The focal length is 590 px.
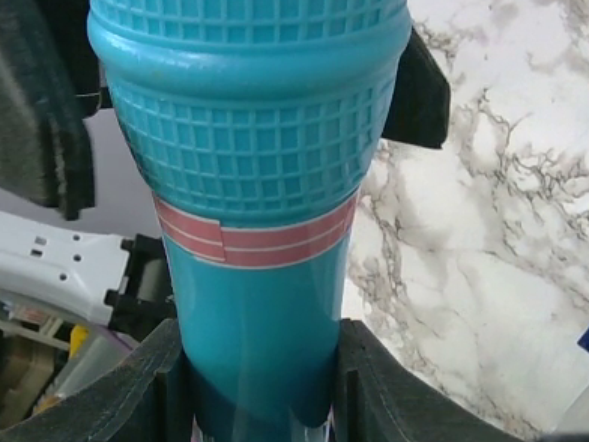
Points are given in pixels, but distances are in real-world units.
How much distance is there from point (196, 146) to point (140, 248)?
0.413m

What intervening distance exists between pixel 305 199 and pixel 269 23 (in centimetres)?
2.6

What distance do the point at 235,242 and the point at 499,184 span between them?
353mm

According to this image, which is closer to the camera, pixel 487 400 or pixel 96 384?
pixel 96 384

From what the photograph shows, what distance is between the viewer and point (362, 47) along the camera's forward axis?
2.89 inches

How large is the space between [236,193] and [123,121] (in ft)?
0.065

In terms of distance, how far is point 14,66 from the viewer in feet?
0.255

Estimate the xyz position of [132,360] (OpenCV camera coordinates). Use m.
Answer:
(-0.030, 0.026, 0.108)

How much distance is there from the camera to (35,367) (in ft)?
8.652

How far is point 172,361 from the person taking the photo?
10.8cm

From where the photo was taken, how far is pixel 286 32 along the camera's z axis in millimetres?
69

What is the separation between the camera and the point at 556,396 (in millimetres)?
311

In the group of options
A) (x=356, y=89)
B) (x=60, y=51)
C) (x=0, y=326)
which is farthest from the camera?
(x=0, y=326)

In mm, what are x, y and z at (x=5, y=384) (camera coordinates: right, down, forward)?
(-1290, 727, 2569)

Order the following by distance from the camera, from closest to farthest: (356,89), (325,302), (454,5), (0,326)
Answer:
(356,89), (325,302), (454,5), (0,326)

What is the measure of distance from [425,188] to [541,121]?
0.099 meters

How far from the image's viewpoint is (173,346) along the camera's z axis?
0.117 m

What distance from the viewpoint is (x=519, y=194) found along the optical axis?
0.391m

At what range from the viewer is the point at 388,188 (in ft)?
1.646

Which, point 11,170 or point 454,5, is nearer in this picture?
point 11,170

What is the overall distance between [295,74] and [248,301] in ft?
0.135

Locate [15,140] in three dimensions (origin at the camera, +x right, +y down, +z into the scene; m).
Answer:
(-0.038, -0.011, 0.080)

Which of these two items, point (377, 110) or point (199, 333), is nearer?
point (377, 110)
